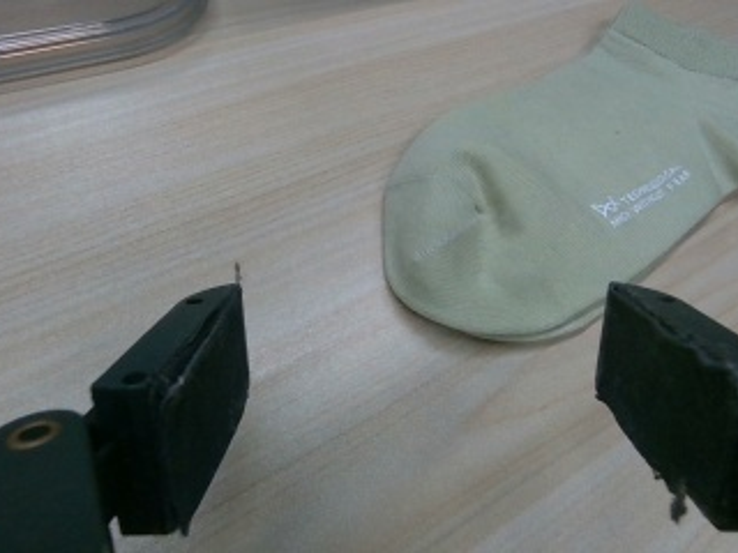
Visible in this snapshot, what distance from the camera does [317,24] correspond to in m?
0.186

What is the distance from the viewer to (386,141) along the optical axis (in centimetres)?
16.1

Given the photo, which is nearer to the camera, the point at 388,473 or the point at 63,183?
the point at 388,473

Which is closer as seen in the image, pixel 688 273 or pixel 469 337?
pixel 469 337

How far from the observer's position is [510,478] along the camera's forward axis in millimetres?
114

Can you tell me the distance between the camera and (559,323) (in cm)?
13.6

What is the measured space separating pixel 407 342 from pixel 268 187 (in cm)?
6.0

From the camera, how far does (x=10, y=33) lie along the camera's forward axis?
15.8cm

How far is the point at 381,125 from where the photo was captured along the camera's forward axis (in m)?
0.164

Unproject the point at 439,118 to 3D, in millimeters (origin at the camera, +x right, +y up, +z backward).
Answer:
(24, 54, -169)

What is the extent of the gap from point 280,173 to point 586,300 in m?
0.096

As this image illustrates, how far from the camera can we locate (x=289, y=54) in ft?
0.576

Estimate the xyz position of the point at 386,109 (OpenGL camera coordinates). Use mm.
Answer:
(6, 56, -168)

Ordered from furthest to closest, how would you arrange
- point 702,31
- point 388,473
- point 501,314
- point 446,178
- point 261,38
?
point 702,31
point 261,38
point 446,178
point 501,314
point 388,473

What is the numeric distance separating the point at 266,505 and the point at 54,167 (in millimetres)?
107

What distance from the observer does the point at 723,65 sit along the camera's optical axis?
0.211 meters

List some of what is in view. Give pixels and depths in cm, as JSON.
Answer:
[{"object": "sock", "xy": [591, 173], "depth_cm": 16.6}]

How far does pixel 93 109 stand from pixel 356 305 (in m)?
0.100
